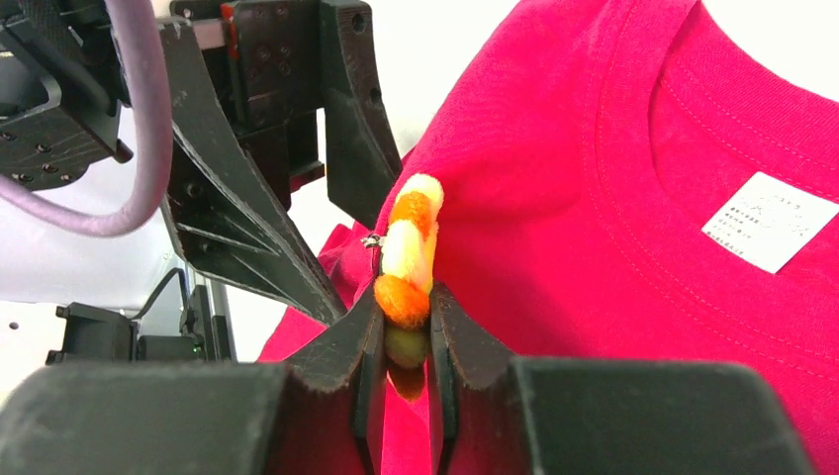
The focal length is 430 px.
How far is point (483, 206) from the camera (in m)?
0.176
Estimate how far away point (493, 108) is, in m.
0.173
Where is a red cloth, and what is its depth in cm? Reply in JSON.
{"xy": [612, 118], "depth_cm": 18.0}
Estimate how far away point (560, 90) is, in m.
0.183
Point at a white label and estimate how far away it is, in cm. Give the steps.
Location: (773, 217)
Opposite edges: (741, 188), (801, 248)
Size in the image = sqrt((801 - 741)^2 + (248 - 188)^2) = 85 px
True size ≈ 2.7 cm
Distance = focal length * true size / size in the image = 430 * 2.7 / 85 = 13.7 cm
